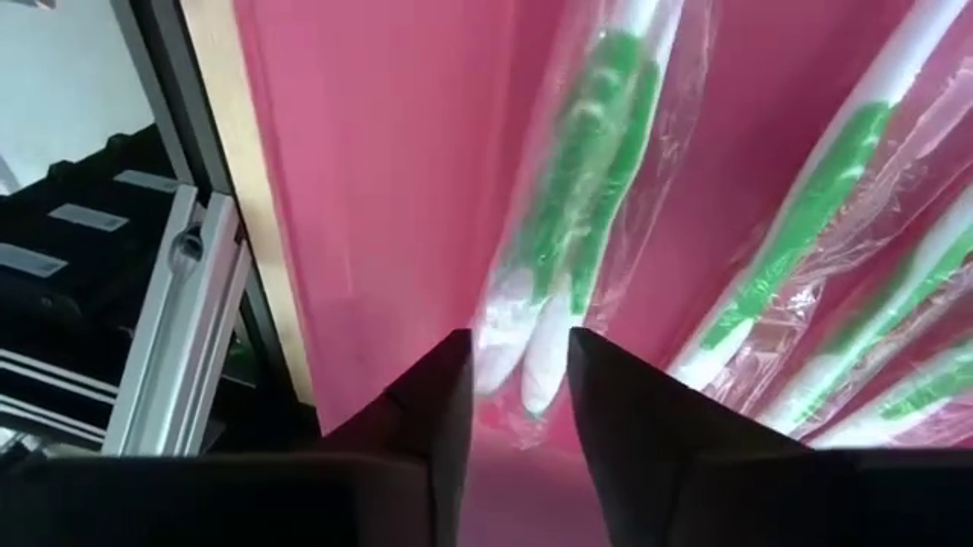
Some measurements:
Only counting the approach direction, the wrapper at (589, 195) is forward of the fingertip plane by 8 mm.
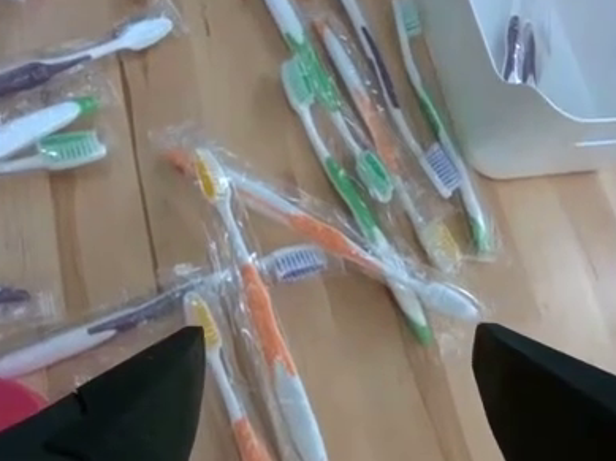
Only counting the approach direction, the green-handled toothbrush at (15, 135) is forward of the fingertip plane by 161 mm.
